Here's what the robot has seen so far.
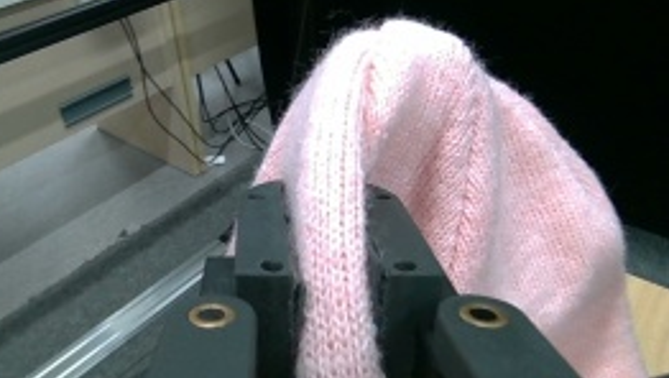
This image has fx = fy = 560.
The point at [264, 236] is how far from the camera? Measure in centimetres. From the viewpoint of this photo, the point at [264, 236] is 9 cm away.
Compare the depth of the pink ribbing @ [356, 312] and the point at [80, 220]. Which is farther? For the pink ribbing @ [356, 312] versus the point at [80, 220], the deeper object is the point at [80, 220].
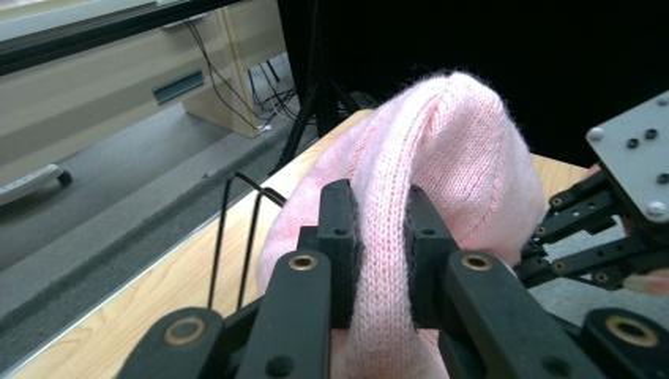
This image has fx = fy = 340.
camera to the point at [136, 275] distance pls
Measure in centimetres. The camera's distance to the point at [136, 275] comes out to 110 cm.
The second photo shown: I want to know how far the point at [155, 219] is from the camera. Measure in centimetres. The point at [155, 219] sits 128 cm from the camera.
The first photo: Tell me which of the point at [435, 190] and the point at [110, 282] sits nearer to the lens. Out of the point at [435, 190] and the point at [110, 282], closest to the camera is the point at [435, 190].
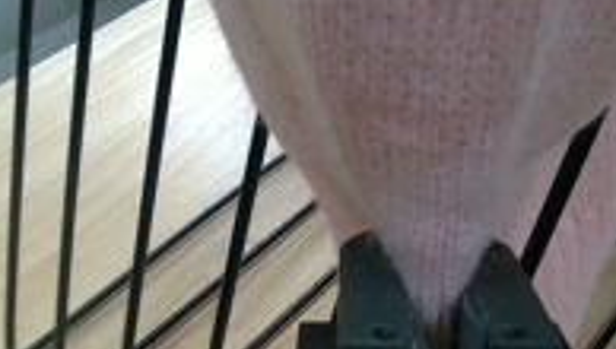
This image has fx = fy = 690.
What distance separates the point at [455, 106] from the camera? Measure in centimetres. The distance from the camera to the point at [455, 106] is 8 cm.
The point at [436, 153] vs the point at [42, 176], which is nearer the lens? Of the point at [436, 153] and the point at [42, 176], the camera is closer to the point at [436, 153].
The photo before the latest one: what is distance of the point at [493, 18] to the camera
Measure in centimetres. The estimated depth of the point at [493, 18] from the camera is 103 cm.
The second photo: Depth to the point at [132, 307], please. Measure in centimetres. The camera's distance to the point at [132, 307] comes out to 34 cm.
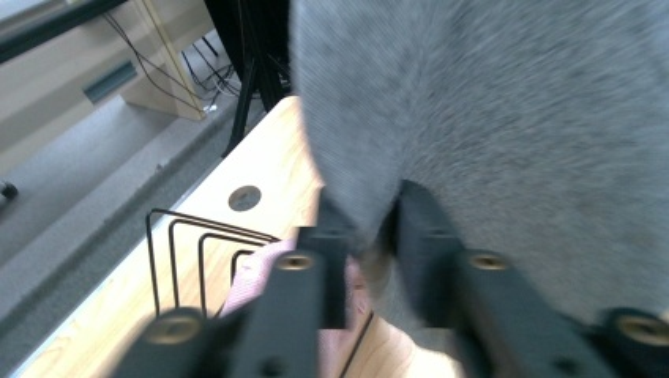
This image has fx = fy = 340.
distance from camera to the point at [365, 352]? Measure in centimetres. The depth at the point at [365, 352] is 34 cm.
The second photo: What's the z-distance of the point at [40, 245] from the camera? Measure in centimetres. Looking through the camera, the point at [40, 245] is about 122 cm away.
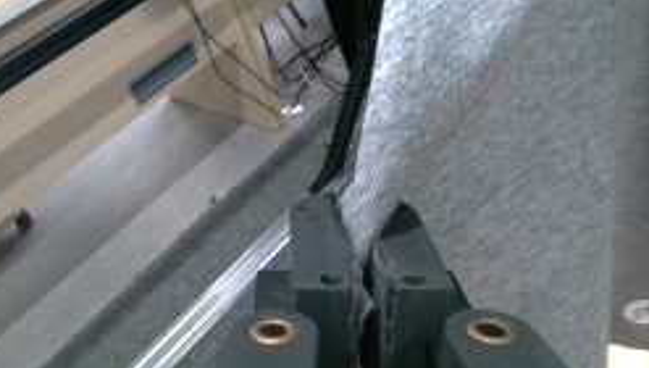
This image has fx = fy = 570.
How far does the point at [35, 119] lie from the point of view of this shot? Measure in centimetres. From the viewpoint of this photo, the point at [35, 119] is 120 cm away.
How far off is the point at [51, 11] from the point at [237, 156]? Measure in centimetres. The point at [237, 156] and the point at [51, 11] are 69 cm apart.
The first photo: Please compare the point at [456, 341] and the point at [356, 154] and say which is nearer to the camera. Between the point at [456, 341] and the point at [356, 154], the lens is nearest to the point at [456, 341].
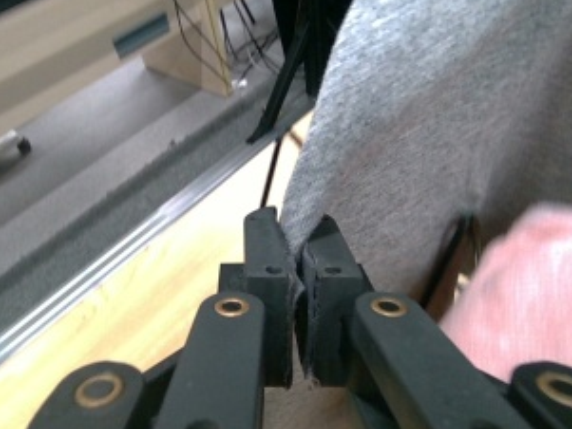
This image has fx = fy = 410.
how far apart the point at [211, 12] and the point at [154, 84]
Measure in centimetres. The segment joining the point at [211, 12] and the point at [154, 84] has a length of 48 cm.
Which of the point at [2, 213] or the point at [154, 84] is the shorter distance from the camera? Comparing the point at [2, 213] and the point at [154, 84], the smaller distance from the camera belongs to the point at [2, 213].
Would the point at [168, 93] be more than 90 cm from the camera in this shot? yes
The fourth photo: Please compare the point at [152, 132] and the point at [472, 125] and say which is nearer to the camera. Of the point at [152, 132] and the point at [472, 125], the camera is closer to the point at [472, 125].
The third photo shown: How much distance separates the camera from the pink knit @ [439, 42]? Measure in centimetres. The pink knit @ [439, 42] appears at a camera distance of 8 cm.
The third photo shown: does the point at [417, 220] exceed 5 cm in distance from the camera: yes
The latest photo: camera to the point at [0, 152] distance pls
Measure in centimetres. The camera sees the point at [0, 152] at a depth of 144 cm.
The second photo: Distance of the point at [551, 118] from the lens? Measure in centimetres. From where the picture was taken, the point at [551, 118] is about 110 cm away.
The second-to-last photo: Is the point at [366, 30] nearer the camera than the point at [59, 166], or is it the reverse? For the point at [366, 30] versus the point at [59, 166], closer to the camera is the point at [59, 166].
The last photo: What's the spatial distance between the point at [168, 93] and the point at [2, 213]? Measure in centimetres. distance from the point at [168, 93] to the point at [2, 213] is roughly 79 cm
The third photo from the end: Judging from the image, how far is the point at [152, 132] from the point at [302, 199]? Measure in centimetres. From the point at [152, 132] to the point at [302, 199] it is 144 cm.
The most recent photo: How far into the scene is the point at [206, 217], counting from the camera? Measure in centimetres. The estimated depth of the point at [206, 217] from the camera is 41 cm.
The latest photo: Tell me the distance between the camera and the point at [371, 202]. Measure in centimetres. The camera's distance to the point at [371, 202] comes out to 11 cm.
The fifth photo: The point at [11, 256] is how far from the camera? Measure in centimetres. Seen from the camera, the point at [11, 256] lies at a depth of 160 cm.
